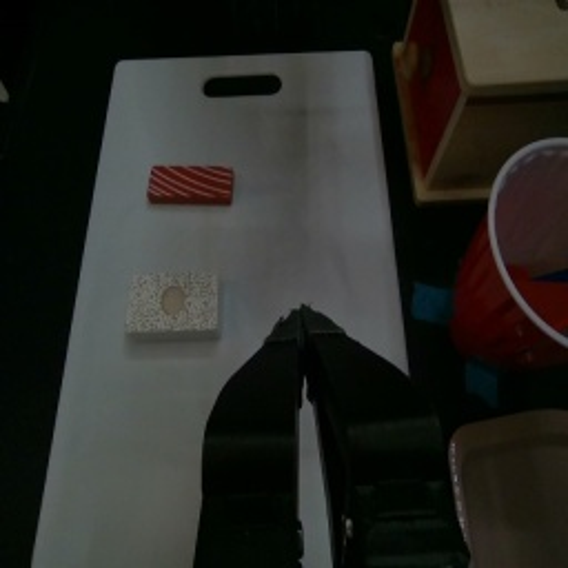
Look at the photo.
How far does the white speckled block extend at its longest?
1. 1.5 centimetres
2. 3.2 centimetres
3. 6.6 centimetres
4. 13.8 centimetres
3.
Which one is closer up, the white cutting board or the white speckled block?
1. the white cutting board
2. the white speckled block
2.
